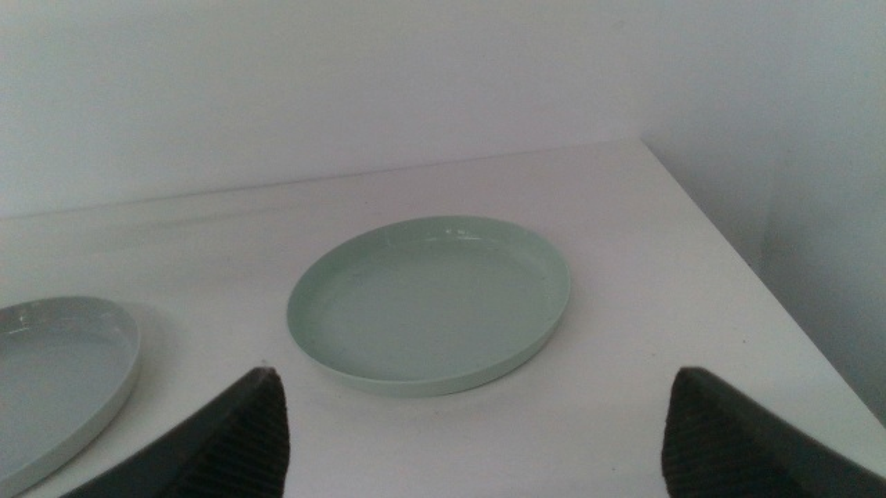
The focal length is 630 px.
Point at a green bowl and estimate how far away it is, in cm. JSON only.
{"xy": [431, 305], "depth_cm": 42.6}
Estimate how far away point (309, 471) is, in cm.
32.0
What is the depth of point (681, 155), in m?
0.651
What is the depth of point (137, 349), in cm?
39.2
